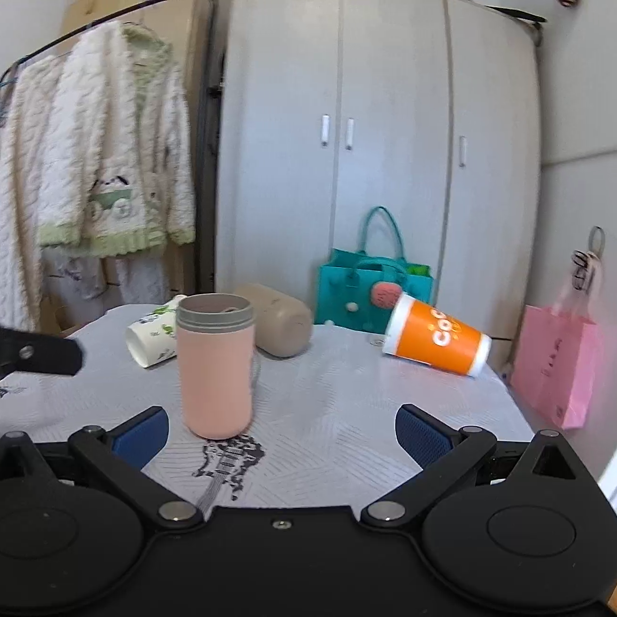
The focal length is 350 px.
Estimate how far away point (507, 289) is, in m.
1.002
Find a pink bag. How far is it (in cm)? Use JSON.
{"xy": [556, 354], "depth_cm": 69.7}
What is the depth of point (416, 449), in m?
0.105
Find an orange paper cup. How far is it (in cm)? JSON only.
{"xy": [425, 335], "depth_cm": 41.7}
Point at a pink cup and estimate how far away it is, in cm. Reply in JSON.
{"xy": [214, 324], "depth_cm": 23.9}
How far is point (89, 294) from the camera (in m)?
1.246
